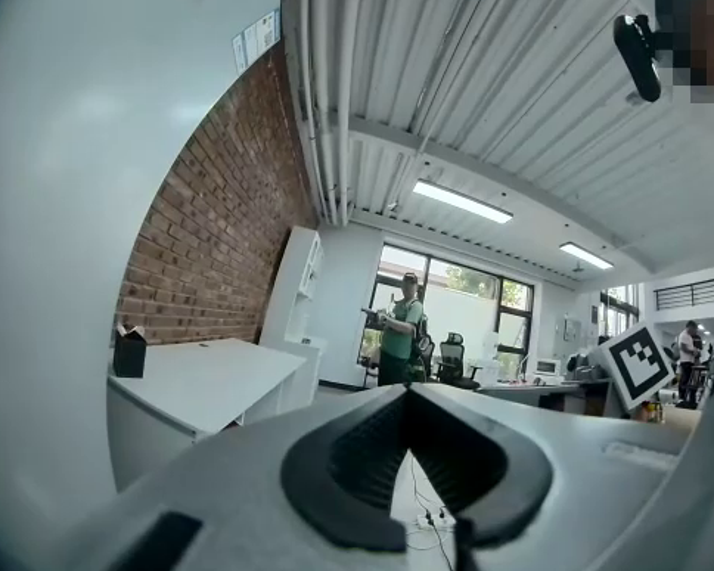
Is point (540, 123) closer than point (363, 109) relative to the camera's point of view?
Yes

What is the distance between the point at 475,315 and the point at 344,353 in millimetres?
2536

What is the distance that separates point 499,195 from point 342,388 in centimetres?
351.6

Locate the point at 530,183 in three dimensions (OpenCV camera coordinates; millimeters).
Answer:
(1850, -1129, 1815)

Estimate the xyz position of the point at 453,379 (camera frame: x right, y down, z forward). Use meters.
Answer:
(1.472, 1.518, 3.125)

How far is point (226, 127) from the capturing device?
95.1 cm

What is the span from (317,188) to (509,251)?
349.1 cm

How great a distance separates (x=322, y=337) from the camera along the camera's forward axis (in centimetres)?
342.1

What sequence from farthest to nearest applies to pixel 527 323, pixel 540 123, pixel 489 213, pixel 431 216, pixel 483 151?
1. pixel 527 323
2. pixel 431 216
3. pixel 489 213
4. pixel 483 151
5. pixel 540 123

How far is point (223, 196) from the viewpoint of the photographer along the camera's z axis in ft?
3.866

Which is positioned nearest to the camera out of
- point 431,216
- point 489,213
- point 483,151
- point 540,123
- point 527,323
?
point 540,123

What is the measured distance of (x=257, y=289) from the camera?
6.656 ft

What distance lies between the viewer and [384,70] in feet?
4.334

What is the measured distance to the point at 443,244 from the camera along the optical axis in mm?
3647

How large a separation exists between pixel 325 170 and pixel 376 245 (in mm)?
1729

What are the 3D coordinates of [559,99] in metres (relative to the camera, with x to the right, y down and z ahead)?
(1.485, -1.464, 0.927)

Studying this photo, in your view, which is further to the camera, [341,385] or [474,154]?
[341,385]

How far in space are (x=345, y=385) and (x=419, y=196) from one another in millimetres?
3029

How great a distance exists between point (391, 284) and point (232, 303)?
2.727m

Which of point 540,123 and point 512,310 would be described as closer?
point 540,123

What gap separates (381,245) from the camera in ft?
12.221

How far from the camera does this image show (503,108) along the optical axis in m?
1.253

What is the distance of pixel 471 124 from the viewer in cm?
153.4
